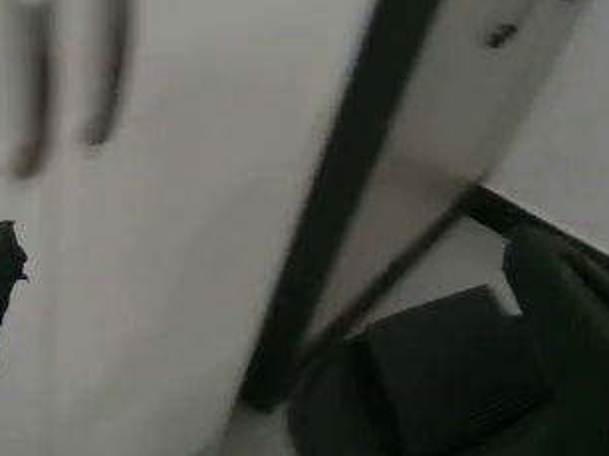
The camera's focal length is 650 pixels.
point (560,50) observed depth = 4.1 ft
farther from lens, point (252,431) or point (449,264) = Point (449,264)
true distance point (562,92) to point (252,431) = 2.8 ft
point (264,441) camera distance = 3.0 ft
point (562,92) distance to camera = 4.2 ft
point (578,58) distance to camera = 4.1 ft
point (578,58)–point (449,264) distance = 1.5 ft
